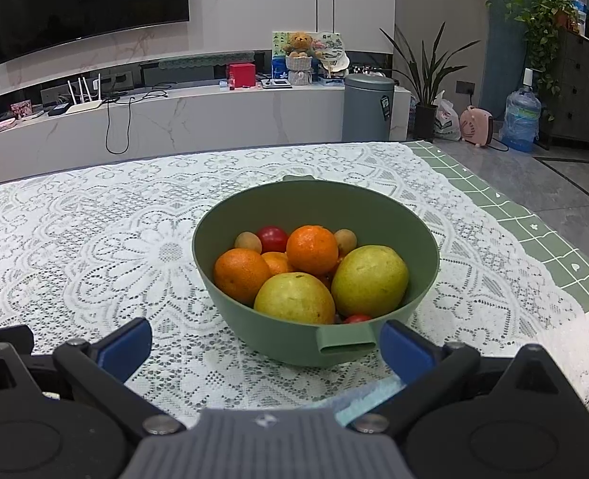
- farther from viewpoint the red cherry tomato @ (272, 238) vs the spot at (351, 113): spot at (351, 113)
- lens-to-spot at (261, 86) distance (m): 1.77
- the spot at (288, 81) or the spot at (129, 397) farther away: spot at (288, 81)
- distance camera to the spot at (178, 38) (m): 1.65
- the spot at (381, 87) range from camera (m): 1.55
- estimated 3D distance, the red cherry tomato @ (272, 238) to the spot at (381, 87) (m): 1.47
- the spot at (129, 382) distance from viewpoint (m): 0.25
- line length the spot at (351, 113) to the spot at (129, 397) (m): 1.78
